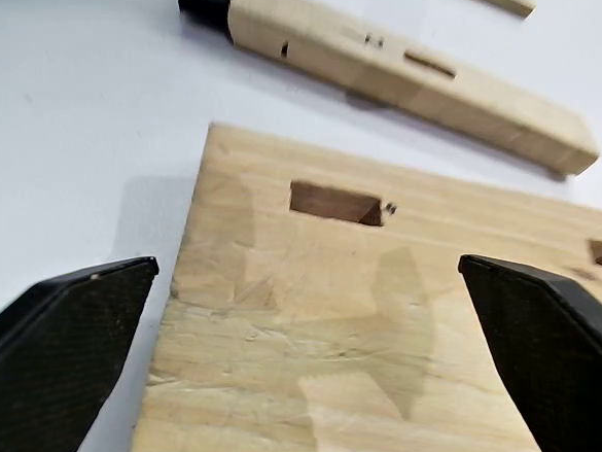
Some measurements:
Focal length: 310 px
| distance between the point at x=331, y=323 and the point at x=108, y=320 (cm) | 6.1 |
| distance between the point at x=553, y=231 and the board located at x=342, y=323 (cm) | 9.6 |
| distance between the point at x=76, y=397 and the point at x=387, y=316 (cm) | 8.5 |
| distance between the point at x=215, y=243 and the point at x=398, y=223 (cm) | 6.8 |
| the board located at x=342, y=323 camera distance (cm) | 9.8 |
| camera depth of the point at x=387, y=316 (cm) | 10.2 |
